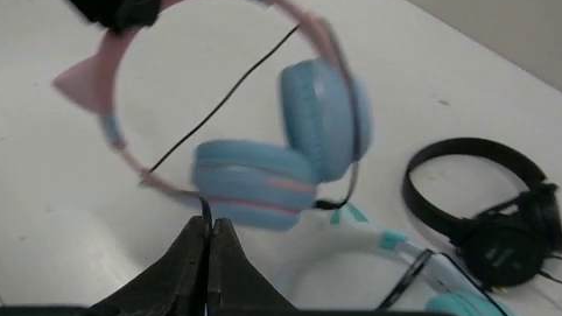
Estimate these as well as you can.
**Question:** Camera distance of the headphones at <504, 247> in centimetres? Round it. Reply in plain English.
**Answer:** It's about 42 cm away.

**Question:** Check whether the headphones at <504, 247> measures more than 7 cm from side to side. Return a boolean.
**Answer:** true

